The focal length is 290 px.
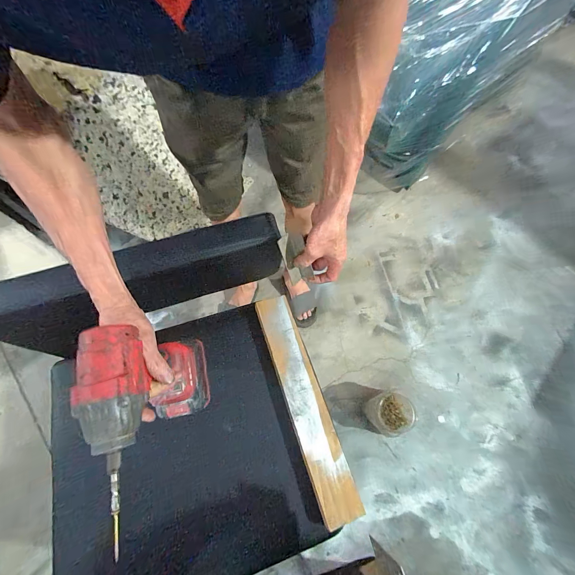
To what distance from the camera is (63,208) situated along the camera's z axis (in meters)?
0.348

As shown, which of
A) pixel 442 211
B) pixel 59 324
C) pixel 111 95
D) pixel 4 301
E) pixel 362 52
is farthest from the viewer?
pixel 442 211

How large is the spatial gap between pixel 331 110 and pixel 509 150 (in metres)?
1.683

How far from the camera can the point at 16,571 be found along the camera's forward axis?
845 millimetres

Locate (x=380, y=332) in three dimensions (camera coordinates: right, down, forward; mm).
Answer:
(367, 178, 1136)

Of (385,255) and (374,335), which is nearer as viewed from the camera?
(374,335)

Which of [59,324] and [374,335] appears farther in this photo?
[374,335]

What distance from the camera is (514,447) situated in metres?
0.953

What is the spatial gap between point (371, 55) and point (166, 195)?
1.187m

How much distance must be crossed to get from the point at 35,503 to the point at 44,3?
1.324m

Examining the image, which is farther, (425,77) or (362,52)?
(425,77)

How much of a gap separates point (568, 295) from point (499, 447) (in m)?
0.660

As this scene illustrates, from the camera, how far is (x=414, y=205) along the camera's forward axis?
1423 millimetres

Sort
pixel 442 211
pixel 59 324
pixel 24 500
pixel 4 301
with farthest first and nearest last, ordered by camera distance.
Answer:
pixel 442 211, pixel 24 500, pixel 59 324, pixel 4 301

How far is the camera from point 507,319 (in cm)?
113.5

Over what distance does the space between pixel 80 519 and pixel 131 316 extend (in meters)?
0.481

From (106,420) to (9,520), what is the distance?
1148 millimetres

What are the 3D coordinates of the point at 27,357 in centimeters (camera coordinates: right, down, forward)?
(-106.6, 28.5, 117.7)

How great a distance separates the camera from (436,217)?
137.4 cm

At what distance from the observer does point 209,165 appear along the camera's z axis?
657 millimetres

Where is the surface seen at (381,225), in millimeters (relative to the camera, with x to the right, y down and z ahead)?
(449, -294, 1368)

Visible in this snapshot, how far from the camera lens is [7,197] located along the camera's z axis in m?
1.110

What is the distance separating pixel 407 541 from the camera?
0.899 metres
